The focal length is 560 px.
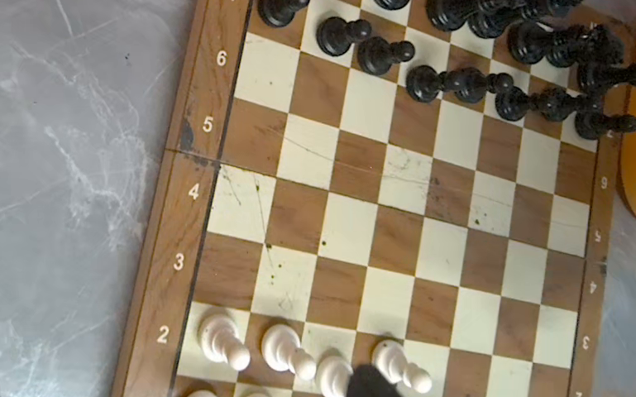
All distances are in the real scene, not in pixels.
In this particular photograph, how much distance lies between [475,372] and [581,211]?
97mm

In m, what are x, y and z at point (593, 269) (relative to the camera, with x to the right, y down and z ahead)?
(0.132, 0.028, 0.338)

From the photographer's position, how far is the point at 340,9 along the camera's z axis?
245 millimetres

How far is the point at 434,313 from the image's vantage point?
0.284 metres

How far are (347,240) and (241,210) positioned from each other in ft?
0.170

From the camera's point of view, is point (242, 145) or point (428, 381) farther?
point (428, 381)

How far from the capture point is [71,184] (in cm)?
20.5

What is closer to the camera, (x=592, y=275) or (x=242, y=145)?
(x=242, y=145)

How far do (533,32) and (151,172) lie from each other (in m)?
0.194

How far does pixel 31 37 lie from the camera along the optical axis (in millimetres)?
189

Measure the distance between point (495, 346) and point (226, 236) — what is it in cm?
14.7

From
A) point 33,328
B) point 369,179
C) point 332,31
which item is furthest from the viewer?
point 369,179

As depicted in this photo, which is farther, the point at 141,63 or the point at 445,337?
the point at 445,337

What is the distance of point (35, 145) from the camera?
19.5cm

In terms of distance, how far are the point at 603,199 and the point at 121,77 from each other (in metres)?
0.258

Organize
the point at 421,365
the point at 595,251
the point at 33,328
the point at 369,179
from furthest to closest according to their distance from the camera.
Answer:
the point at 595,251, the point at 421,365, the point at 369,179, the point at 33,328

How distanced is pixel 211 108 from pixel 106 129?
0.141ft

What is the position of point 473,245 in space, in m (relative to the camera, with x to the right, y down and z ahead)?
(0.067, 0.017, 0.294)

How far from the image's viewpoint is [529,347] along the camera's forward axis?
1.042ft

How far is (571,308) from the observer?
331 millimetres

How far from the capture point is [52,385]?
211mm

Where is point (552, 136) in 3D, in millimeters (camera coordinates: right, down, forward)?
(113, -32, 318)

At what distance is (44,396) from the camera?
0.687 feet
